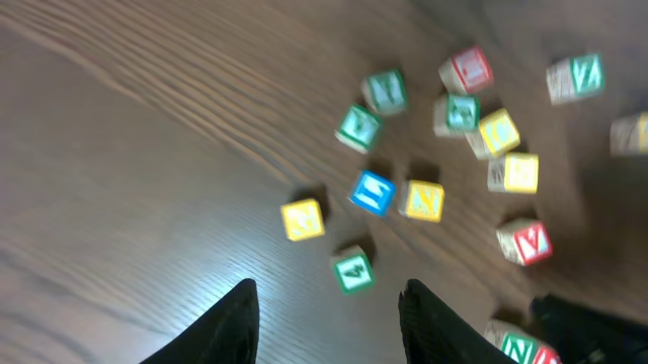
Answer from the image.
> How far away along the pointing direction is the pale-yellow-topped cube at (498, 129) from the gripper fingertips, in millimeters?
211 millimeters
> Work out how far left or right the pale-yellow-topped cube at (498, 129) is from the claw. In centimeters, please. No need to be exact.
right by 15 centimeters
